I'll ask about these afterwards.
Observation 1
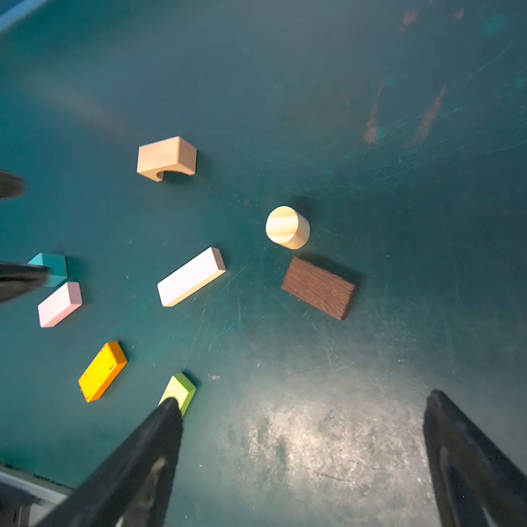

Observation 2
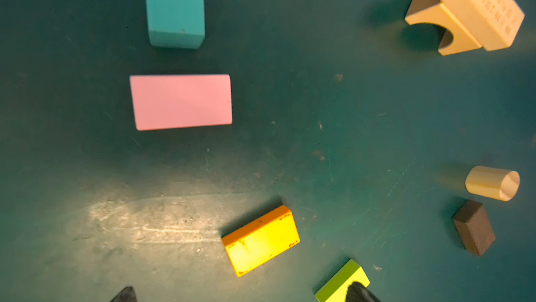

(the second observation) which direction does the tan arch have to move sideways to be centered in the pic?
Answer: Left.
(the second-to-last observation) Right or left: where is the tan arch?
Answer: Left.
